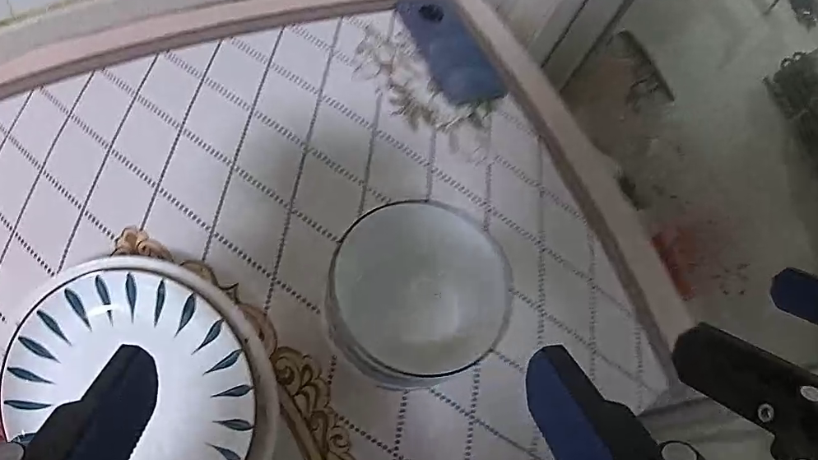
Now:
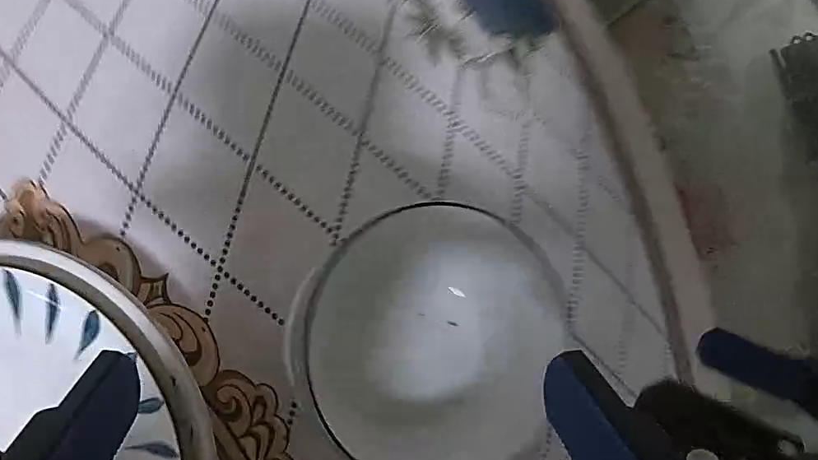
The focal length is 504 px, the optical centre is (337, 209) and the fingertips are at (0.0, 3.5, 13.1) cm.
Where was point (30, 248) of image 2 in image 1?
[144, 261]
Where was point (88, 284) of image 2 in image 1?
[186, 279]
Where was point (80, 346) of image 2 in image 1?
[179, 326]
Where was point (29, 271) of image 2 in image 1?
[145, 272]
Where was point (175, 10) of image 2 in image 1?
[226, 109]
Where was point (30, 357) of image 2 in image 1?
[140, 338]
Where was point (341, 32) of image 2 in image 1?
[344, 116]
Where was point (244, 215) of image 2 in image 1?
[287, 243]
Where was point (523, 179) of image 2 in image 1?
[490, 205]
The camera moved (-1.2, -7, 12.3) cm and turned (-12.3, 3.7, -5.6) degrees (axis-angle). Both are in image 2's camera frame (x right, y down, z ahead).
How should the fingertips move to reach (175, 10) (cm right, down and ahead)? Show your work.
Match in image 1: (226, 109)
Lens distortion: too large to triangulate
Depth ~ 30.6 cm
Right of the camera ~ -10.8 cm
Down from the camera ~ -13.3 cm
Offset = (right, down, depth) - fingertips = (-10.8, -13.3, 30.6) - (0.0, 3.5, 13.1) = (-10.8, -16.8, 17.5) cm
Between the fingers? no
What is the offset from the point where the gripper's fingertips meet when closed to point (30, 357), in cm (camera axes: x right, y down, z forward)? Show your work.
Match in image 1: (140, 338)
Lens distortion: too large to triangulate
Depth ~ 20.4 cm
Right of the camera ~ -14.9 cm
Down from the camera ~ 7.2 cm
Offset = (right, down, depth) - fingertips = (-14.9, 7.2, 20.4) - (0.0, 3.5, 13.1) = (-14.9, 3.7, 7.3) cm
Between the fingers? no
